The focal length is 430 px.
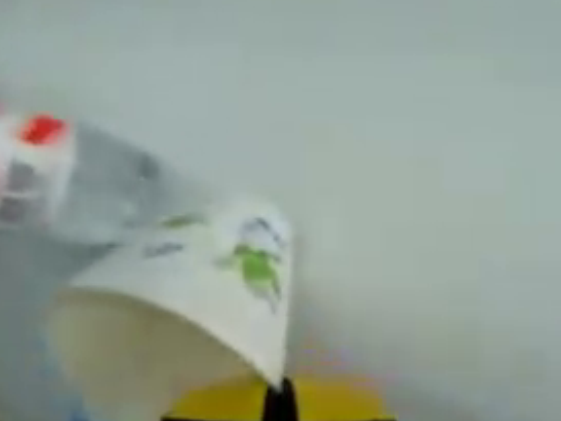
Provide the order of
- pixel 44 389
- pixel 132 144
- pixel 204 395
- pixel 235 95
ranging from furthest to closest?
1. pixel 44 389
2. pixel 132 144
3. pixel 235 95
4. pixel 204 395

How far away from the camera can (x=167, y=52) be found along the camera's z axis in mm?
235

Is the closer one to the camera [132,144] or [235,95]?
[235,95]

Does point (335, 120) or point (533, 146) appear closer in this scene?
point (533, 146)

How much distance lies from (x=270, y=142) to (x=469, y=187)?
0.090 meters

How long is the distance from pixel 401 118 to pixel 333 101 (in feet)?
0.103

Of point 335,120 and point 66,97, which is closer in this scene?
point 335,120

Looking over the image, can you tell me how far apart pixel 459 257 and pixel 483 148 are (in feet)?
0.140

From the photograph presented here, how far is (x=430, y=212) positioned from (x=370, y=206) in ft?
0.080

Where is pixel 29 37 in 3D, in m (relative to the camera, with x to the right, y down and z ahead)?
(-0.226, -0.153, 0.324)

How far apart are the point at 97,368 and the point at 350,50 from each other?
0.160 meters

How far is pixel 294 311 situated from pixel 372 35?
125 mm

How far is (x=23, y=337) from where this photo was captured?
0.275 metres

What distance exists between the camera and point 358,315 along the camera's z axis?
17.0 cm

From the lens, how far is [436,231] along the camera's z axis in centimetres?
15.9

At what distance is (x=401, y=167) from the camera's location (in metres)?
0.168

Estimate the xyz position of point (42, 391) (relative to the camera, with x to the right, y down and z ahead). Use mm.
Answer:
(-169, 132, 260)

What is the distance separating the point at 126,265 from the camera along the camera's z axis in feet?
0.358

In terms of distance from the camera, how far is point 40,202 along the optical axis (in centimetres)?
15.4

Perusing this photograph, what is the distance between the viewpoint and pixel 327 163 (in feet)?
0.600

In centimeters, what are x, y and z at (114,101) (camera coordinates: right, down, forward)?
(-10.3, -6.7, 25.1)

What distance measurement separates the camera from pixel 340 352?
171mm

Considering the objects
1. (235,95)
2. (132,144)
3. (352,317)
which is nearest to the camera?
(352,317)
